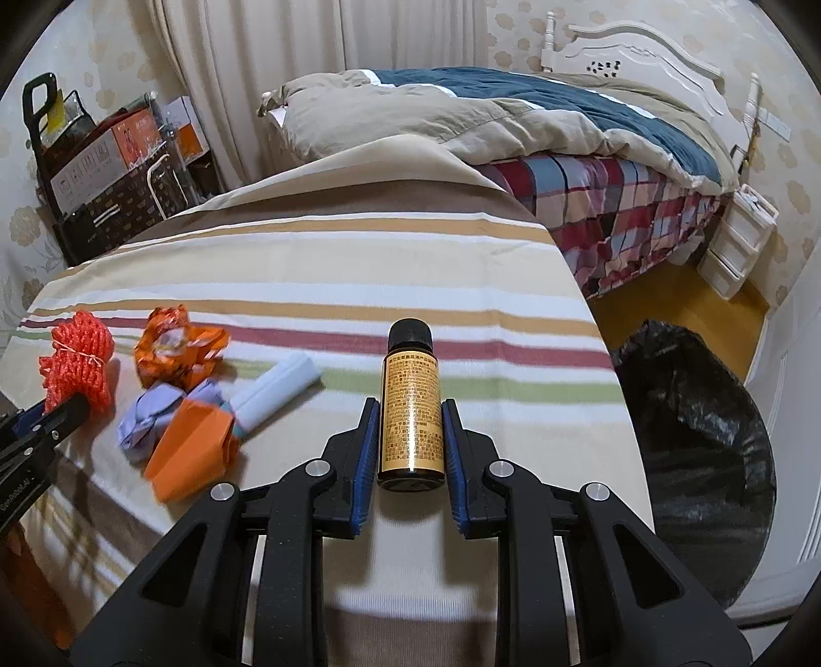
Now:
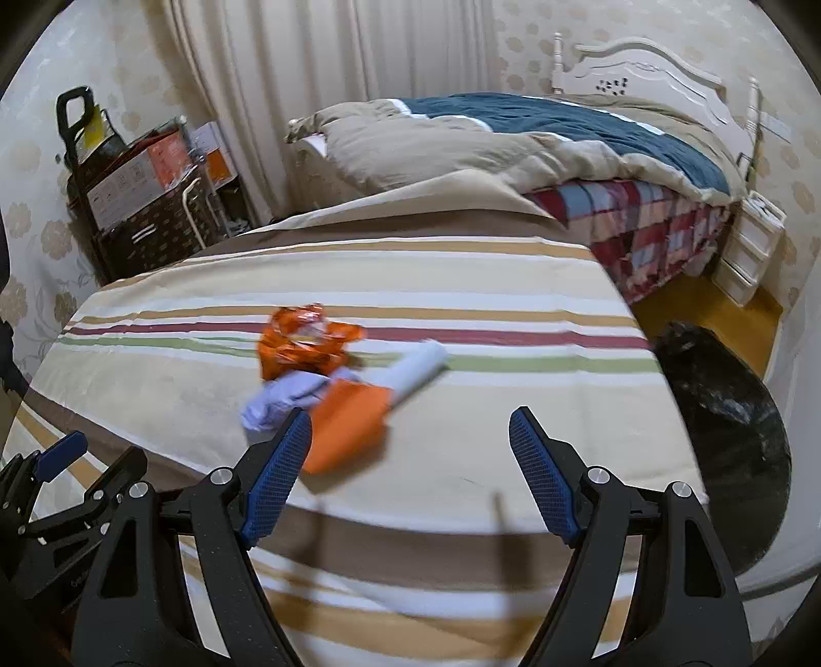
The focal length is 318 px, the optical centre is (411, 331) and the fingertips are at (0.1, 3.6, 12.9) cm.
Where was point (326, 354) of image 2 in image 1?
[186, 365]
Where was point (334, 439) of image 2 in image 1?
[176, 471]
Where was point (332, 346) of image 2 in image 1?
[194, 355]
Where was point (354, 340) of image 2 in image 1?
[221, 348]
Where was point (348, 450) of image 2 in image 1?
[193, 484]
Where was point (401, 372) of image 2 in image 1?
[264, 390]
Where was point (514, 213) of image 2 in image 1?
[456, 185]
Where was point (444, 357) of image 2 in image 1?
[314, 372]
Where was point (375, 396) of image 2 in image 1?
[219, 422]
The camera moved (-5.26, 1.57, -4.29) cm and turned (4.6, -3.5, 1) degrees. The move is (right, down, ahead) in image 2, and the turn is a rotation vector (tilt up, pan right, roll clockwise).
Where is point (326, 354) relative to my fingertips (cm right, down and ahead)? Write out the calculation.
Same point in image 1: (186, 365)
Lens distortion: too large to triangulate
Depth by eye ≈ 17.1 cm
Right of the camera = (x − centre x) × depth ÷ focal length = (326 − 411) × 17.1 ÷ 318 = -4.6 cm
Down from the camera = (y − centre y) × depth ÷ focal length = (354 − 331) × 17.1 ÷ 318 = 1.2 cm
From the fingertips = (right, down, depth) − fingertips = (-4.6, 1.2, 17.1) − (0.1, 3.6, 12.9) = (-4.7, -2.4, 4.2) cm
Would closing now pinch that exact spot? no
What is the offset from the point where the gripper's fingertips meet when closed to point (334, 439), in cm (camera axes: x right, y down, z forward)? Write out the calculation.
Same point in image 1: (176, 471)
Lens distortion: too large to triangulate
Depth by eye ≈ 14.0 cm
Right of the camera ≈ -3.6 cm
Down from the camera ≈ 5.1 cm
From the fingertips = (right, down, depth) − fingertips = (-3.6, 5.1, 14.0) − (0.1, 3.6, 12.9) = (-3.7, 1.5, 1.1) cm
Would closing now pinch that exact spot? maybe
